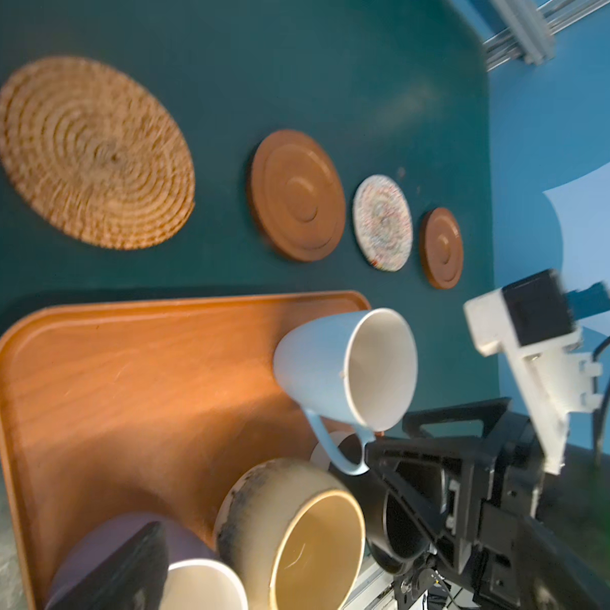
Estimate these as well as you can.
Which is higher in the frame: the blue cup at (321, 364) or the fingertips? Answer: the blue cup at (321, 364)
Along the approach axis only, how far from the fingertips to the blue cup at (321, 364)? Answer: 14.3 cm
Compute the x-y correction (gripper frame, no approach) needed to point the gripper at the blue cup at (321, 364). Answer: 1.0 cm left, 3.7 cm down
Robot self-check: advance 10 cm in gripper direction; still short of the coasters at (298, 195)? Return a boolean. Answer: true
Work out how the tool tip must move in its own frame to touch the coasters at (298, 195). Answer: 3.3 cm left, 5.4 cm up, 27.3 cm forward
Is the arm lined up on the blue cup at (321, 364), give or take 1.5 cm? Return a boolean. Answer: false
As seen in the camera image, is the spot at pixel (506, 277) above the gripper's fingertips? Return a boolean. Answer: true
